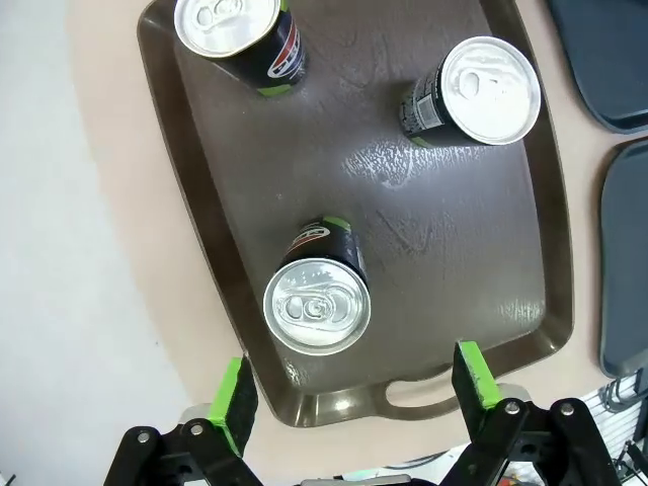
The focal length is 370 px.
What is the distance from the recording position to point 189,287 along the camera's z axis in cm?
31.2

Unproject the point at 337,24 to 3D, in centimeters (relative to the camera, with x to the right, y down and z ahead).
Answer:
(1.6, -17.3, 24.4)

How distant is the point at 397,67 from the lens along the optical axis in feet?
0.84

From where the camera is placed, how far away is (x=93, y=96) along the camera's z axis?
256 mm

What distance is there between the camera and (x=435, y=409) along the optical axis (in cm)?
33.4

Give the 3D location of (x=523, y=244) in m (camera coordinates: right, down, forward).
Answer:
(0.189, -0.006, 0.300)

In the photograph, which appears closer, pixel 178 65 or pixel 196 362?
pixel 178 65

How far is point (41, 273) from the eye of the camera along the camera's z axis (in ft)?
1.01

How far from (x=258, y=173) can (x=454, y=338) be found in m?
0.23

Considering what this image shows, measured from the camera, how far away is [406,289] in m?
0.31

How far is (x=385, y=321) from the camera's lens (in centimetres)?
31.5

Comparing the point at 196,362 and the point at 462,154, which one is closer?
the point at 462,154

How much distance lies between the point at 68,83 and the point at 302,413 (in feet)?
1.25

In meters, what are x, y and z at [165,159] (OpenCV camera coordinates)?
(-0.123, -0.074, 0.275)

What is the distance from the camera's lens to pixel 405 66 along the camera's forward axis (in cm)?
25.6

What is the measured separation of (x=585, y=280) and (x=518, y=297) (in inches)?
3.65

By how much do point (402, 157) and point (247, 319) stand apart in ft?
0.61

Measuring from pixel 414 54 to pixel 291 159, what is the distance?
0.13 meters

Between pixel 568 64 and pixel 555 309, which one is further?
pixel 555 309

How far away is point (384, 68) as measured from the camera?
25.7cm

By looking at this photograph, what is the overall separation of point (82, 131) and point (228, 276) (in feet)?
0.61
